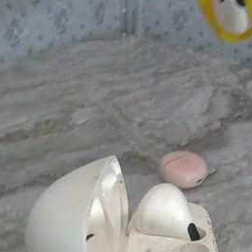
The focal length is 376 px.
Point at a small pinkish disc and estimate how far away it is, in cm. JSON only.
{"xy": [182, 168], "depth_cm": 38.0}
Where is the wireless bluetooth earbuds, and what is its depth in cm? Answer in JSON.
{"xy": [165, 210], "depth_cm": 8.4}
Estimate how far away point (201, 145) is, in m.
0.46
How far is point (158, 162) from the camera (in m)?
0.40
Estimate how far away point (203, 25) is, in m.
0.81
